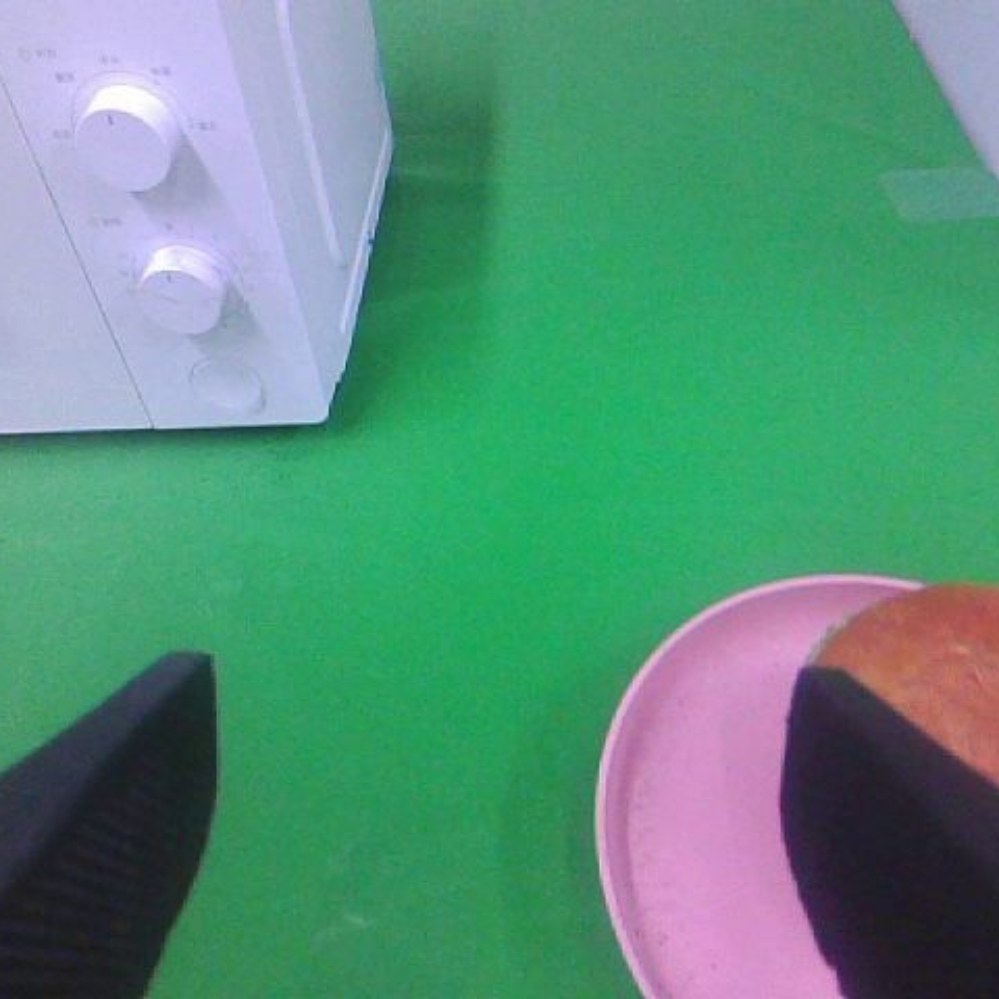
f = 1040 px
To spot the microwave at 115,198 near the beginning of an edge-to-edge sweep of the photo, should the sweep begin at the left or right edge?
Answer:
left
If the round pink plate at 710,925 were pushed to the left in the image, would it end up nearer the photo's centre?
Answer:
yes
